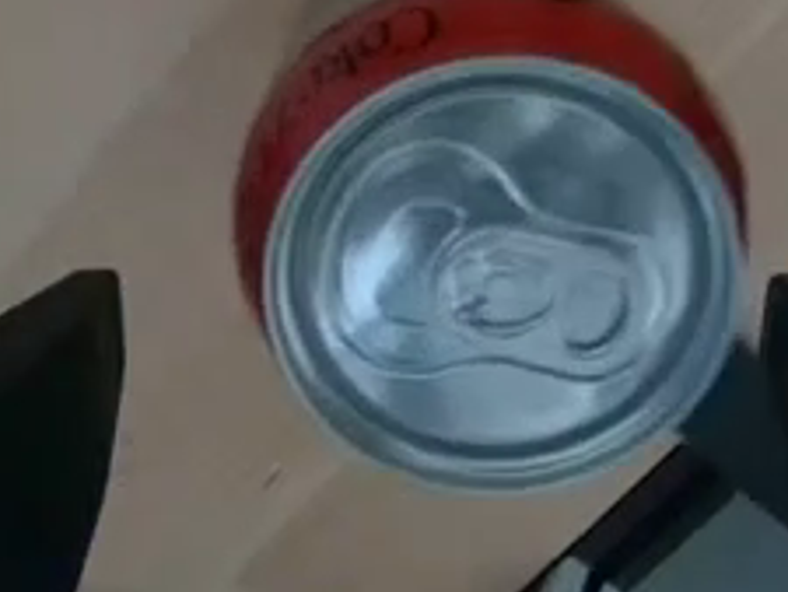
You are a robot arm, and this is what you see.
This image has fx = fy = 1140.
Ignore everything else; how wide is the can? [cm]
That'd be about 6.7cm.

